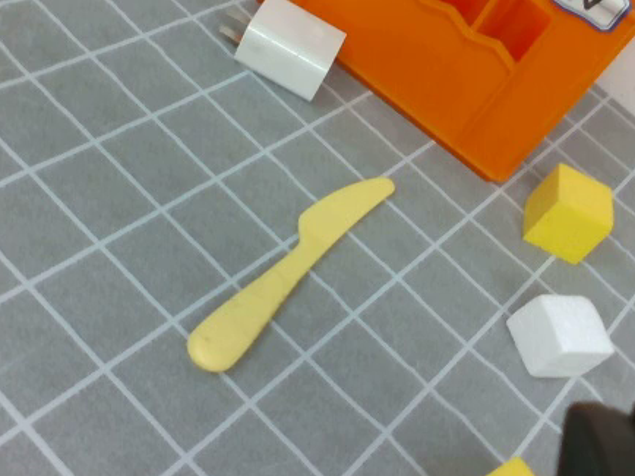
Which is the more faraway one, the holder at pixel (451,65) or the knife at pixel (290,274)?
holder
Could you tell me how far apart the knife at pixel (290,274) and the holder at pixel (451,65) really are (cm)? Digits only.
16.2
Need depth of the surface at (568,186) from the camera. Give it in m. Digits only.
0.484
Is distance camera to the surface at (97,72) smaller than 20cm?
No
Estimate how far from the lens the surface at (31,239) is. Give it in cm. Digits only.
36.0
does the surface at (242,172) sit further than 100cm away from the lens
No
